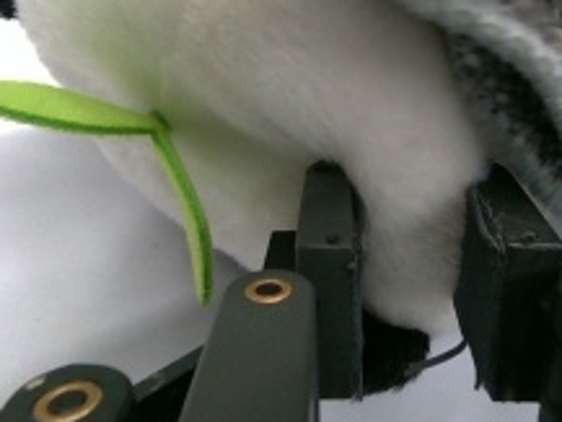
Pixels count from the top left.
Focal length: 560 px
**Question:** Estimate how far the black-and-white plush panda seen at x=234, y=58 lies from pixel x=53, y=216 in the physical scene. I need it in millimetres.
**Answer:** 94 millimetres

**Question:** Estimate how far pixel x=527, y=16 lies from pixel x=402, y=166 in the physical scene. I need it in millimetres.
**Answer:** 36 millimetres

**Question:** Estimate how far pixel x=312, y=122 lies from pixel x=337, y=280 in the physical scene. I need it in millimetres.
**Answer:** 27 millimetres

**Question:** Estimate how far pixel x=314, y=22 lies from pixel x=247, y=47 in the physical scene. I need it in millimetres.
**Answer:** 14 millimetres

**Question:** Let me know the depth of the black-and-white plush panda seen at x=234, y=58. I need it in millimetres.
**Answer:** 91 millimetres

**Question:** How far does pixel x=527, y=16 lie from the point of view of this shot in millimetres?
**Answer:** 91 millimetres

